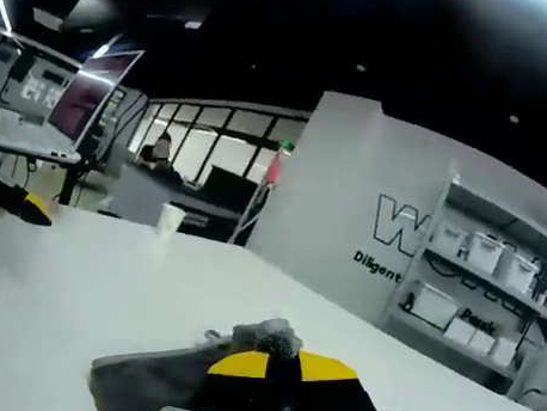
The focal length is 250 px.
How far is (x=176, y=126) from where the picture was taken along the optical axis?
5.392 metres

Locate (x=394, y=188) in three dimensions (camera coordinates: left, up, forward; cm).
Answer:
(-125.6, 20.7, 242.1)

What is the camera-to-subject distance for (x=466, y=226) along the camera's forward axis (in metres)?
1.928

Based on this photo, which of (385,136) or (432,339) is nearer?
(432,339)

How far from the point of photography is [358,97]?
109.24 inches

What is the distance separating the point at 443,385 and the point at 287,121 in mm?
3949

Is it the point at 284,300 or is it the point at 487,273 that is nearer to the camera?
the point at 284,300

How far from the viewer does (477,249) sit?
1397 millimetres

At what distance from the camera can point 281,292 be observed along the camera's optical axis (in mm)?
701

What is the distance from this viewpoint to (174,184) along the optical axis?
2.446m

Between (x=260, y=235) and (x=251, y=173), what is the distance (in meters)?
1.371

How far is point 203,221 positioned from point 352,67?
2.296m

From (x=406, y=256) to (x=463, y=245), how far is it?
0.653 metres

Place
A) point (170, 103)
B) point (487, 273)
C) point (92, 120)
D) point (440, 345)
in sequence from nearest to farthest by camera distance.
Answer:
point (92, 120) → point (487, 273) → point (440, 345) → point (170, 103)

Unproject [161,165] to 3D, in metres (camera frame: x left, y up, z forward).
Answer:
(1.269, 0.484, 2.678)

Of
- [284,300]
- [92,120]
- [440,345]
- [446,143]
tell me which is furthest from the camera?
[446,143]

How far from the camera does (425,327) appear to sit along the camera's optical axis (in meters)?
1.487

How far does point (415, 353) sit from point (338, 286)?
1.852m

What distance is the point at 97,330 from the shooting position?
0.202 metres

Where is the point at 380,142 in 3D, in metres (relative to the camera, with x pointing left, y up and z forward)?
(-1.183, 0.727, 2.598)

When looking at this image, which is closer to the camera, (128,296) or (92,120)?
(128,296)

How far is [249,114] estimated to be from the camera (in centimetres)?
435.9

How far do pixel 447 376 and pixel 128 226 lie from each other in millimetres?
1022
